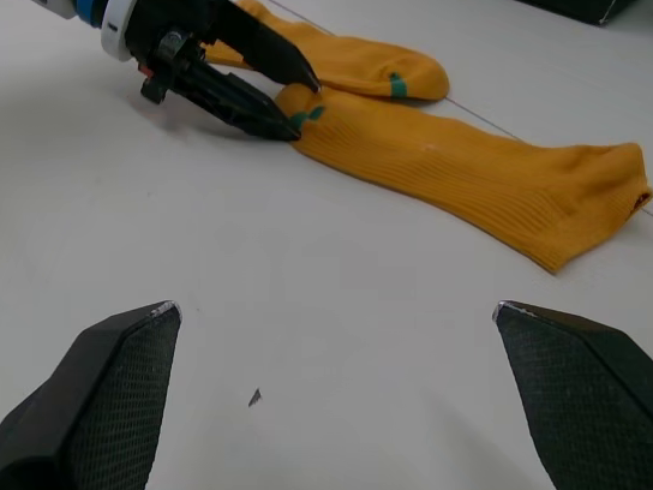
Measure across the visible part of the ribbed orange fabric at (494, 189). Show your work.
True size ~ 16.6 cm
Endpoints: (310, 156), (630, 214)
Size in the image = sqrt((630 - 310)**2 + (214 - 156)**2) = 325 px
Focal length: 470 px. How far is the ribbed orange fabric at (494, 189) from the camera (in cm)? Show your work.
Distance = focal length * true size / size in the image = 470 * 16.6 / 325 = 24.0 cm
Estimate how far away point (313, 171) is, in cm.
25.5
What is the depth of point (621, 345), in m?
0.073
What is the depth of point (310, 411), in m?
0.163
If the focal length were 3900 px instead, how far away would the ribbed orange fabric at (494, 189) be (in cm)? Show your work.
Distance = focal length * true size / size in the image = 3900 * 16.6 / 325 = 199.2 cm
